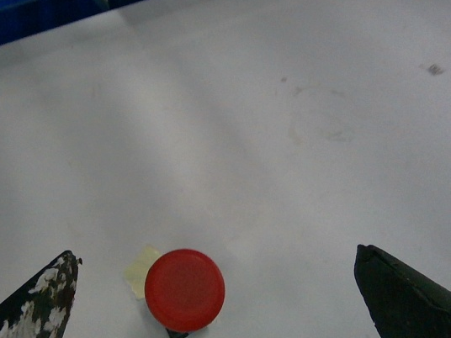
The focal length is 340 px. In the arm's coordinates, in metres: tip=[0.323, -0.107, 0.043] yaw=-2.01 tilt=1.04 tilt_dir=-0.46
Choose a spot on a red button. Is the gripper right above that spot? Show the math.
Red button: pixel (183, 289)
Going straight down, the gripper lands at: (206, 302)
Gap right in the picture ≈ -0.011 m
Gap up in the picture ≈ 0.006 m
Picture right, in the arm's axes = (cos(yaw), sin(yaw)) = (cos(-2.01), sin(-2.01)) = (-0.425, -0.905)
Picture up, in the arm's axes = (-sin(yaw), cos(yaw)) = (0.905, -0.425)
Move = gap right * picture right + gap up * picture up = -0.011 * (-0.425, -0.905) + 0.006 * (0.905, -0.425) = (0.010, 0.007) m
Goal = tip + move = (0.323, -0.107) + (0.010, 0.007) = (0.333, -0.100) m
Length of the move = sqrt(0.010^2 + 0.007^2) = 0.012 m
Lined up (within 0.02 m)? 0.012 < 0.02, so yes
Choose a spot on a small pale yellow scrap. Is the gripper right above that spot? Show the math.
Small pale yellow scrap: pixel (137, 270)
Going straight down, the gripper lands at: (206, 302)
Gap right in the picture ≈ -0.042 m
Gap up in the picture ≈ 0.035 m
Picture right, in the arm's axes = (cos(yaw), sin(yaw)) = (cos(-2.01), sin(-2.01)) = (-0.425, -0.905)
Picture up, in the arm's axes = (-sin(yaw), cos(yaw)) = (0.905, -0.425)
Move = gap right * picture right + gap up * picture up = -0.042 * (-0.425, -0.905) + 0.035 * (0.905, -0.425) = (0.050, 0.023) m
Goal = tip + move = (0.323, -0.107) + (0.050, 0.023) = (0.373, -0.084) m
Length of the move = sqrt(0.050^2 + 0.023^2) = 0.055 m
Lined up (within 0.02 m)? 0.055 >= 0.02, so no
